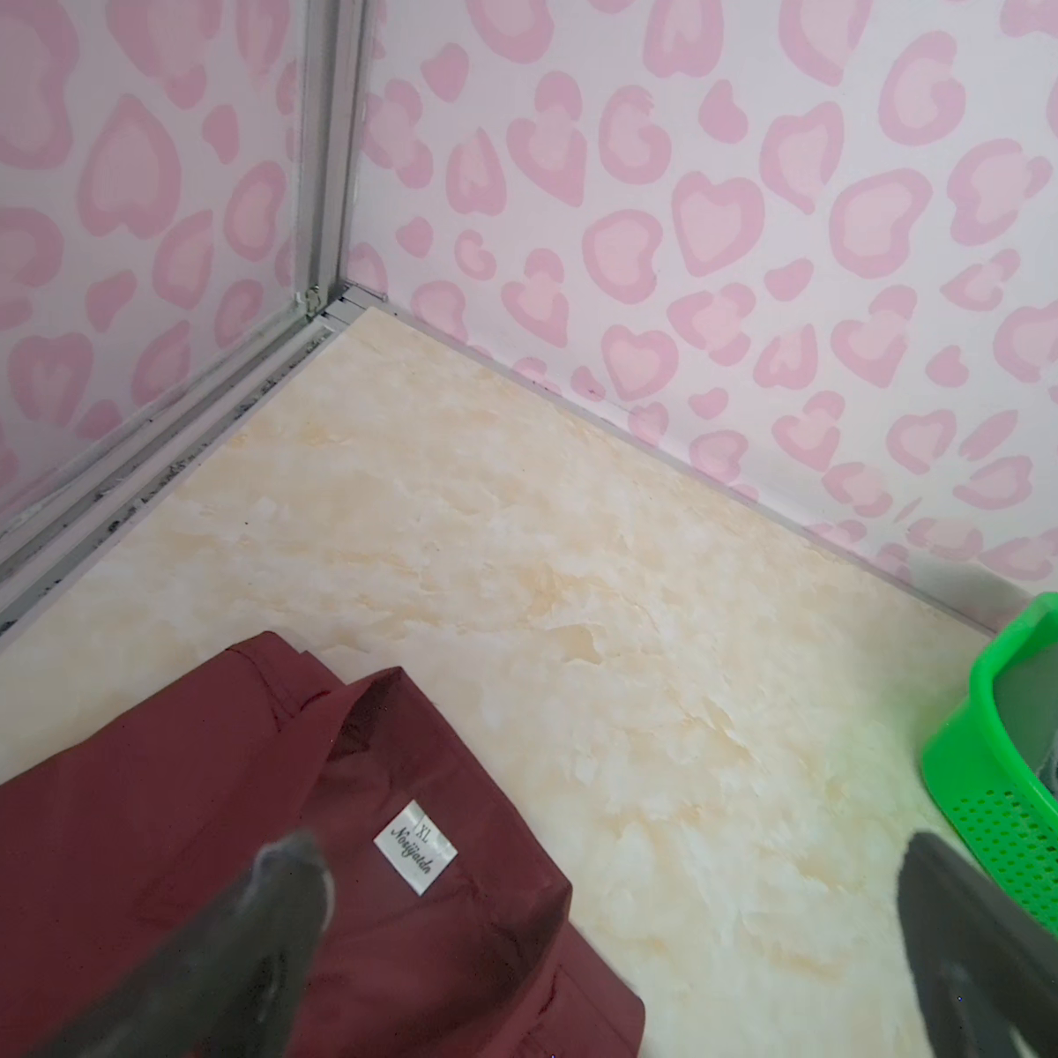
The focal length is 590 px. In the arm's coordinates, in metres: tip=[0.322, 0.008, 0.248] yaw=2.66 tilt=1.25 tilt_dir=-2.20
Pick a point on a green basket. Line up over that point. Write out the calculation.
Green basket: pixel (1029, 846)
Going straight down, the gripper lands at: (382, 1026)
Error right in the image ≈ 0.396 m
Error up in the image ≈ 0.094 m
Image right, in the arm's axes = (cos(yaw), sin(yaw)) = (cos(2.66), sin(2.66)) = (-0.886, 0.463)
Image up, in the arm's axes = (-sin(yaw), cos(yaw)) = (-0.463, -0.886)
Move = error right * image right + error up * image up = 0.396 * (-0.886, 0.463) + 0.094 * (-0.463, -0.886) = (-0.394, 0.100) m
Target = tip + move = (0.322, 0.008) + (-0.394, 0.100) = (-0.072, 0.108) m
Length of the move = sqrt((-0.394)^2 + 0.100^2) = 0.406 m
Lined up already (within 0.02 m)? 0.406 >= 0.02, so no
